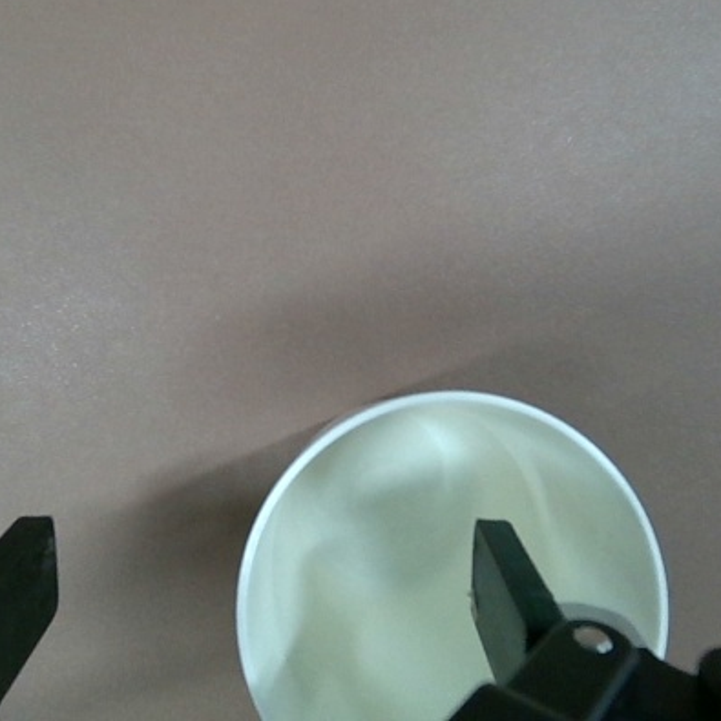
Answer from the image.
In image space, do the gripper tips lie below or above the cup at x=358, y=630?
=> above
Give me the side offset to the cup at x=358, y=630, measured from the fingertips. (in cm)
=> right by 2.3 centimeters
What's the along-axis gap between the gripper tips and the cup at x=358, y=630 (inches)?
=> ~0.7 inches
